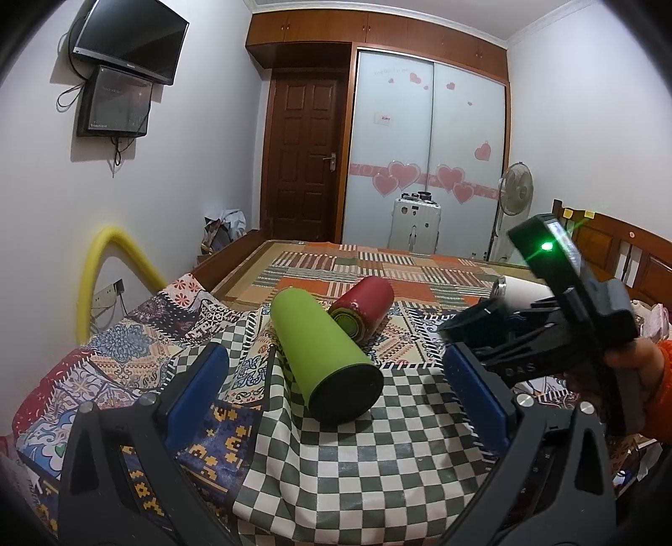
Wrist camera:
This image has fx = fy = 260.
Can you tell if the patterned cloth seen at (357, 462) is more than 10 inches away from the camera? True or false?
False
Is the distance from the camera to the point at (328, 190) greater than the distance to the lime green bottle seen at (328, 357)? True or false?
True
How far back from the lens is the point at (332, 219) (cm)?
Approximately 281.9 centimetres
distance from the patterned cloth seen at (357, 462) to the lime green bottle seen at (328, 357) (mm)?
Approximately 87 millimetres
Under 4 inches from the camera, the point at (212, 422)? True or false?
False
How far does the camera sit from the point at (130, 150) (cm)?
Approximately 83.6 centimetres
